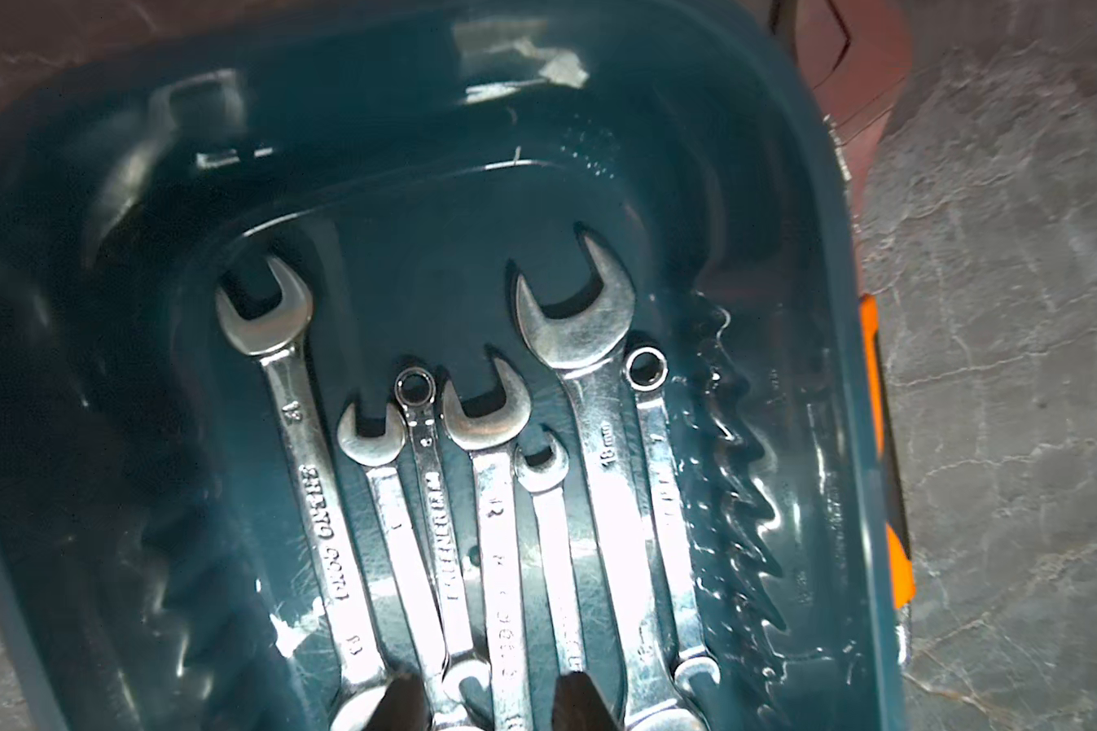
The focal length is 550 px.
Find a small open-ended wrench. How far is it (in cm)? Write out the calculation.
Location: (644, 364)
Edges: (640, 346), (697, 676)
Apparent size = sqrt((697 - 640)^2 + (676 - 346)^2) = 335 px
Physical size: about 10.6 cm
Depth = focal length * physical size / apparent size = 550 * 10.6 / 335 = 17.4 cm
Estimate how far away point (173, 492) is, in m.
0.141
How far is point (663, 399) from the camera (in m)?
0.168
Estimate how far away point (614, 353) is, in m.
0.166
